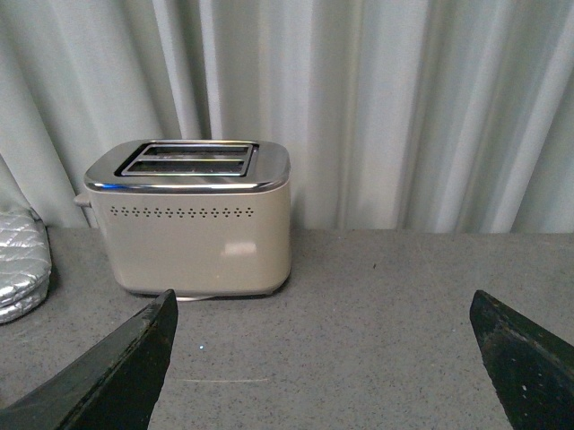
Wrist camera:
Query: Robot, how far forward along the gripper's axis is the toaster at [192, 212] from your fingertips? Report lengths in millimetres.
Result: Roughly 286 mm.
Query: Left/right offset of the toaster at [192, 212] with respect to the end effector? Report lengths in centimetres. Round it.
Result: 12 cm to the left.
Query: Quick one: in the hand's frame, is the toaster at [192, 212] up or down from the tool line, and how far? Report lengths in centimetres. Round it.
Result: 13 cm down.
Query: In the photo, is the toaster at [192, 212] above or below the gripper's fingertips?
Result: Above.
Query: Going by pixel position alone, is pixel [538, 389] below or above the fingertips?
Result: Below.
